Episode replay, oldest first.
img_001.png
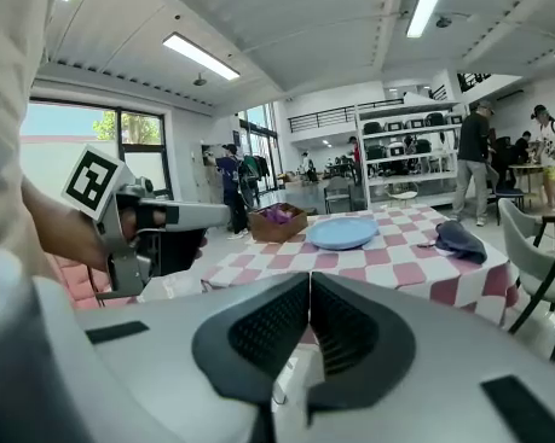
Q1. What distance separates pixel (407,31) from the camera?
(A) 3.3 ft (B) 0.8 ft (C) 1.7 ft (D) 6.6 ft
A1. A

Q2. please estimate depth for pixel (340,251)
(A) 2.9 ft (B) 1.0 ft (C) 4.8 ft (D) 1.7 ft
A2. D

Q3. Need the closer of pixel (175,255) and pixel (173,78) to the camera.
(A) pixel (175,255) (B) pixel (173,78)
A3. A

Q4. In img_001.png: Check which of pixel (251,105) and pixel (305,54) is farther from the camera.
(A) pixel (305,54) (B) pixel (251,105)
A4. B

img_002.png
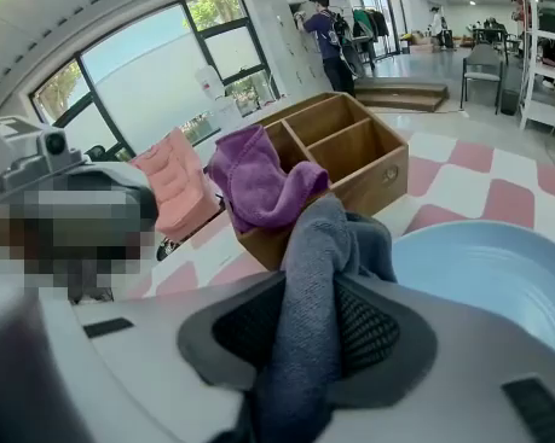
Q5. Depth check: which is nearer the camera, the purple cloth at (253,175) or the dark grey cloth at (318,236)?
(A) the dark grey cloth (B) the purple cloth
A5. A

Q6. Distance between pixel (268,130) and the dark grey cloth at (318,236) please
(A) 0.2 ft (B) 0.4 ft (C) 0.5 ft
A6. C

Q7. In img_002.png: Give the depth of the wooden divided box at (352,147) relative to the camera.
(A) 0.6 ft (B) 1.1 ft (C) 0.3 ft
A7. A

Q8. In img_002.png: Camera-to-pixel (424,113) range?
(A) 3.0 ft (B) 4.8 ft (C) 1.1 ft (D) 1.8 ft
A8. B

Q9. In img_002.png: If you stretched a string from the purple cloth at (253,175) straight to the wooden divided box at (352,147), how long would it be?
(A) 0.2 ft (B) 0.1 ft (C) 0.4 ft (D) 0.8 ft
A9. C

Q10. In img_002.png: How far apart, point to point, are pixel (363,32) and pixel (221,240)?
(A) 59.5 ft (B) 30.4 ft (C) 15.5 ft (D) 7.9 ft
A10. C

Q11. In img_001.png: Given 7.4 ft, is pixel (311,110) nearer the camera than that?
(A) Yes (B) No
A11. B

